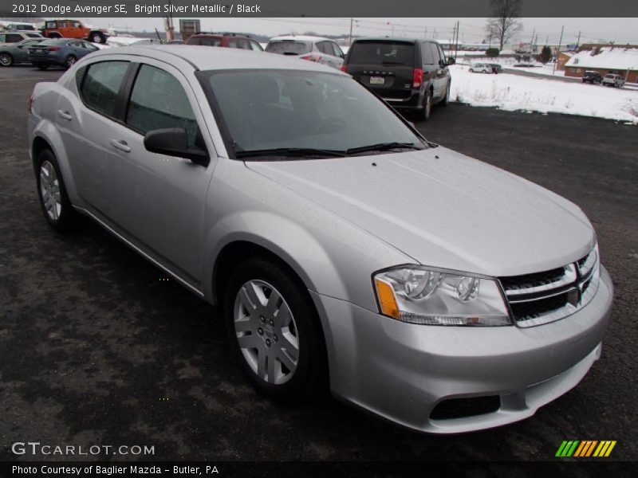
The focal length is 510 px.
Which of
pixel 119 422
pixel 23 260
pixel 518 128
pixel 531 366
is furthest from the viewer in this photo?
pixel 518 128

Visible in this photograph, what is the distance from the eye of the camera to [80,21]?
39688 millimetres

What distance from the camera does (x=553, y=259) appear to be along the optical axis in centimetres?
215

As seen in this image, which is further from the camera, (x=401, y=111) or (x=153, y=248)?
(x=401, y=111)

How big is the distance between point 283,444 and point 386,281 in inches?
34.8

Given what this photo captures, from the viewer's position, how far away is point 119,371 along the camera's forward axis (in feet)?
8.72

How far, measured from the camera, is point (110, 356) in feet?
9.14

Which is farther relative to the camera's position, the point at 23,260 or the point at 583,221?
the point at 23,260

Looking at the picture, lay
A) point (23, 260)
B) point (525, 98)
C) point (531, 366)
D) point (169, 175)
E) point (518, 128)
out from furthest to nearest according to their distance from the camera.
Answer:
point (525, 98) → point (518, 128) → point (23, 260) → point (169, 175) → point (531, 366)

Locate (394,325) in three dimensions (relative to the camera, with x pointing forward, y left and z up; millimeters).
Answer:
(1904, -280, -321)

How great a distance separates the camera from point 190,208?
2.73m

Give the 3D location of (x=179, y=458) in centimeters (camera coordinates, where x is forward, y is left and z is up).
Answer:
(213, 58, -91)

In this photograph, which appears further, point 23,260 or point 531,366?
point 23,260

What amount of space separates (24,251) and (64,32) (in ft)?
135

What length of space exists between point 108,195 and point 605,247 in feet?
13.5

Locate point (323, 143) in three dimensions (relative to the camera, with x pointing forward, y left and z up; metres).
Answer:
(2.96, -0.03, 0.56)

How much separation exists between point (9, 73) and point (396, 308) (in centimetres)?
2353

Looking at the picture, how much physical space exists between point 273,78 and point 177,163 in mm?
851

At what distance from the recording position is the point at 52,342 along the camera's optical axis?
2.88m

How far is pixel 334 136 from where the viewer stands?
3064mm

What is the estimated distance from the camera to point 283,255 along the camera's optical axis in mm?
2188

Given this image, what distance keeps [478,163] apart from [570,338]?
62.0 inches

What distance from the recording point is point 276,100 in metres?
3.05
